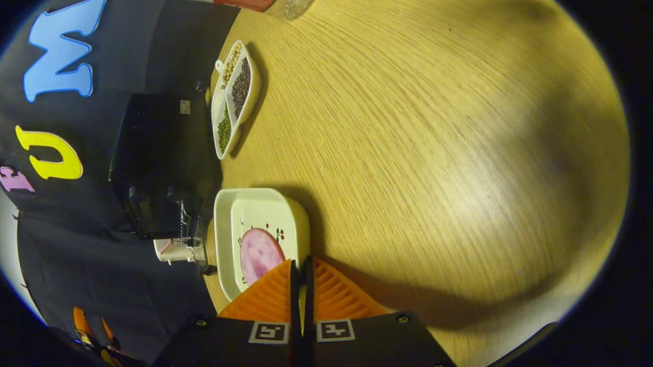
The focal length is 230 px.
closer: the white square dish at column 252, row 208 or pixel column 145, row 148: the white square dish at column 252, row 208
d(the white square dish at column 252, row 208, pixel column 145, row 148): 0.227 metres
less depth (pixel column 376, row 238 vs pixel column 171, row 86): pixel column 376, row 238
pixel column 355, row 54 depth estimate: 0.112 metres
